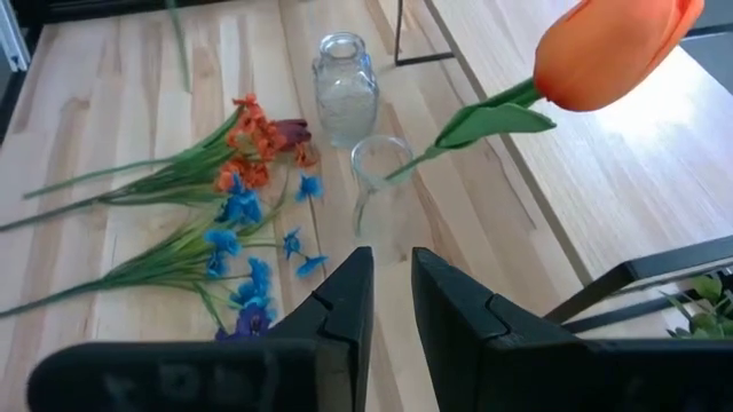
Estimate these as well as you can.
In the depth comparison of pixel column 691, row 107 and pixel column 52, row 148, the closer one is pixel column 691, row 107.
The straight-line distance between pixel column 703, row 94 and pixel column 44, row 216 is six hundred forty-five millimetres.
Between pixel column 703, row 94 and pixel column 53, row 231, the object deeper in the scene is pixel column 53, row 231.
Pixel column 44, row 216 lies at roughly four hundred six millimetres from the camera.
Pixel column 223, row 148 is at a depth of four hundred twenty-one millimetres.
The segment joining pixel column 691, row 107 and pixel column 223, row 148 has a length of four hundred thirty-seven millimetres.
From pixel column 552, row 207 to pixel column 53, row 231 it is four hundred eighty-four millimetres.
